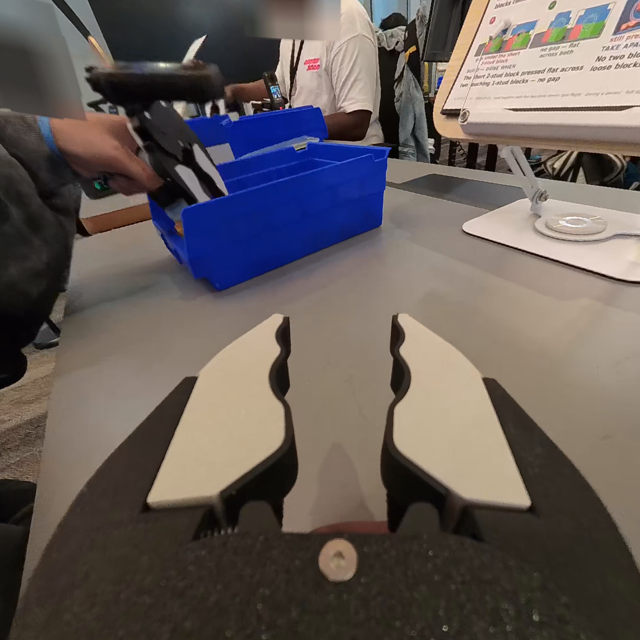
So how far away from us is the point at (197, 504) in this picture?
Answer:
The camera is 6.0 cm from the point at (197, 504).
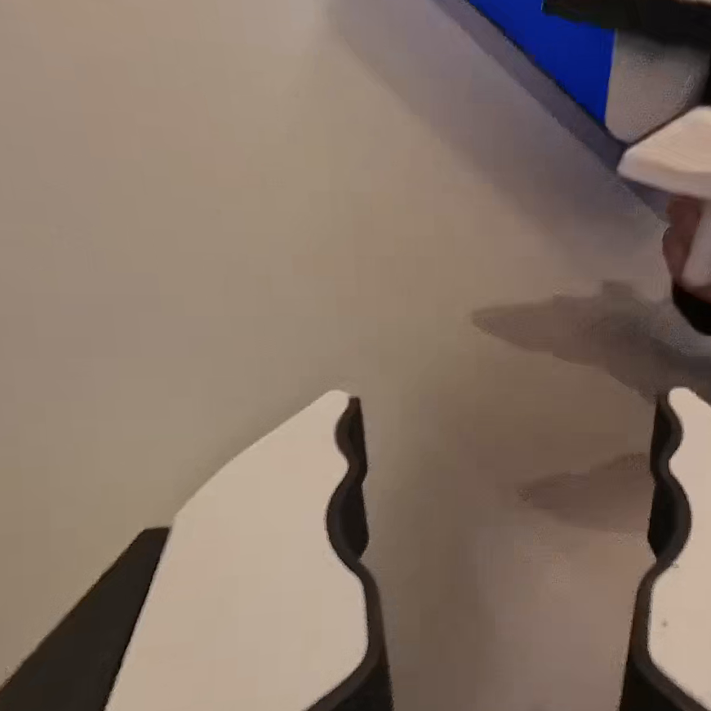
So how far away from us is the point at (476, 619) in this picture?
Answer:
The camera is 19.5 cm from the point at (476, 619).
